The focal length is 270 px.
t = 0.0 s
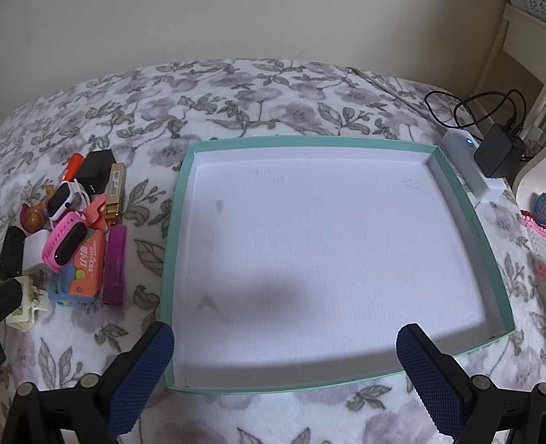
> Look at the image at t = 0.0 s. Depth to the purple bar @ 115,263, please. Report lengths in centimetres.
21.5
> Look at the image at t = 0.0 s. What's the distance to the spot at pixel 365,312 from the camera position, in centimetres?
19.8
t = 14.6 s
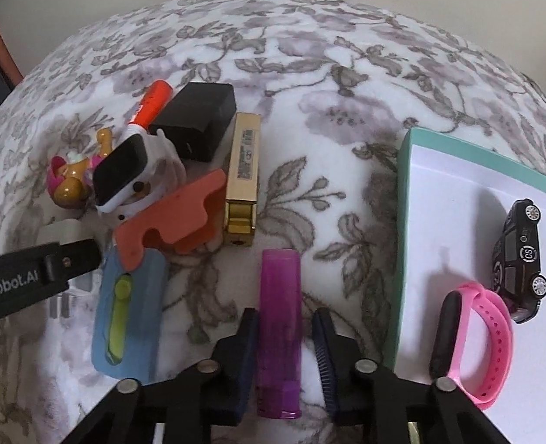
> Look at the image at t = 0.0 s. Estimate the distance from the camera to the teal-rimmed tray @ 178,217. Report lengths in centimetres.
22.4
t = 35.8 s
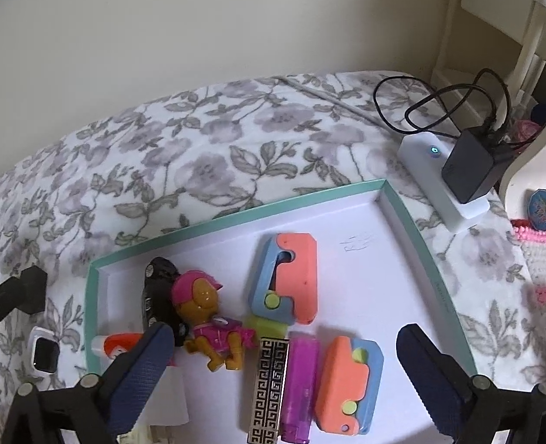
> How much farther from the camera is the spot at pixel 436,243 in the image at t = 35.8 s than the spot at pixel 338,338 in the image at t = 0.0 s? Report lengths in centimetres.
3.2
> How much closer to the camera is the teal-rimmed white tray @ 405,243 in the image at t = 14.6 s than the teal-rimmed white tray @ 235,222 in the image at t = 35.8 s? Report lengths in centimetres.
12.4
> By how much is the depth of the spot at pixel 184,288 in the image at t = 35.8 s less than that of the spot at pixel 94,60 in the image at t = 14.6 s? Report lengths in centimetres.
10.9
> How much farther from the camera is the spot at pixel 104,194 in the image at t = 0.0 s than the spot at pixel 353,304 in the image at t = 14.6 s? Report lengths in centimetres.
12.3
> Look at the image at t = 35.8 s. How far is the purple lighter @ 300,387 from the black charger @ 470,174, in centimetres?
21.9
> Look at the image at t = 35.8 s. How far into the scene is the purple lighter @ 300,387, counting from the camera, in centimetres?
15.9
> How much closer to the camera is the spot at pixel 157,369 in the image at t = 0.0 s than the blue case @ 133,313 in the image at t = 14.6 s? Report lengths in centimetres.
3.0
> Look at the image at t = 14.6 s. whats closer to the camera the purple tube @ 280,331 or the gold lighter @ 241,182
purple tube
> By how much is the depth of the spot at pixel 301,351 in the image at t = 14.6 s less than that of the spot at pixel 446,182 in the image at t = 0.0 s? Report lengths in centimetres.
15.8
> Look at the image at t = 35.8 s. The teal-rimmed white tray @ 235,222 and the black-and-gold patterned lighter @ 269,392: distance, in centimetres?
13.7
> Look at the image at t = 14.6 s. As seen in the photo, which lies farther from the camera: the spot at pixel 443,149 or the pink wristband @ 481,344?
spot at pixel 443,149
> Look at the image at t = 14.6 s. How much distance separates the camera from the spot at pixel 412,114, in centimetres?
17.5
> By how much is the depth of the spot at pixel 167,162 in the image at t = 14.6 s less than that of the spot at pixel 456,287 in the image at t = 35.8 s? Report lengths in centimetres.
7.1
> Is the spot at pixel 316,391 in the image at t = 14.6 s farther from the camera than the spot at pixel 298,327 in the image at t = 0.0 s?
No.
